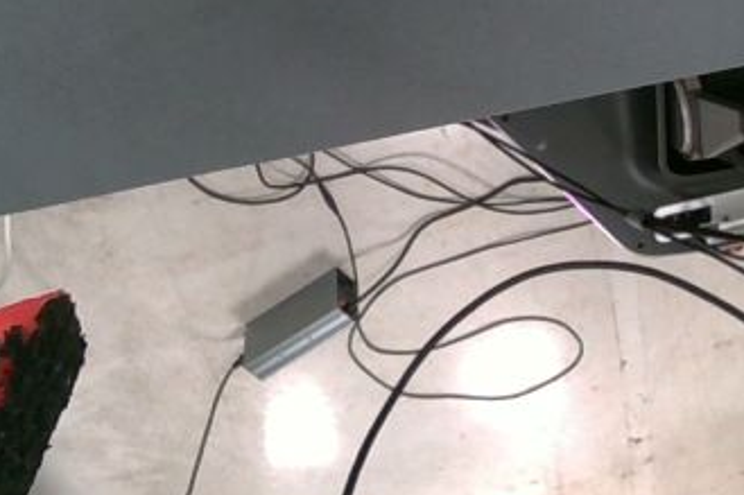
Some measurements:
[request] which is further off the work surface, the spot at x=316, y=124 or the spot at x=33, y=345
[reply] The spot at x=33, y=345
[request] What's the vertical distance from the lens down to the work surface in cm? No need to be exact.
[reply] 25cm
